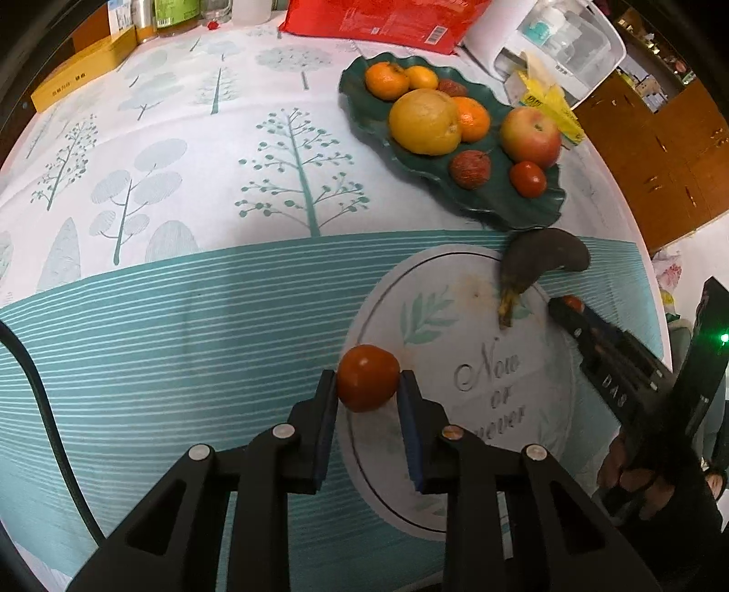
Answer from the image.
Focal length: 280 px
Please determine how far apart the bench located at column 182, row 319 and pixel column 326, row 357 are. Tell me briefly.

It's about 7.9 centimetres.

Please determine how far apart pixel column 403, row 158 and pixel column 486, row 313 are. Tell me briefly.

It's about 11.7 centimetres.

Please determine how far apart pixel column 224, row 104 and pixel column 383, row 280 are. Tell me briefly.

It's about 19.9 centimetres.

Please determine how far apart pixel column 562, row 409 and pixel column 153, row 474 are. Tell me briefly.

It's about 28.4 centimetres.

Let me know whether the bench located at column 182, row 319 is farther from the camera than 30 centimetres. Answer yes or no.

No

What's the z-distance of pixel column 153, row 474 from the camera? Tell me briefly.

About 9.6 centimetres.

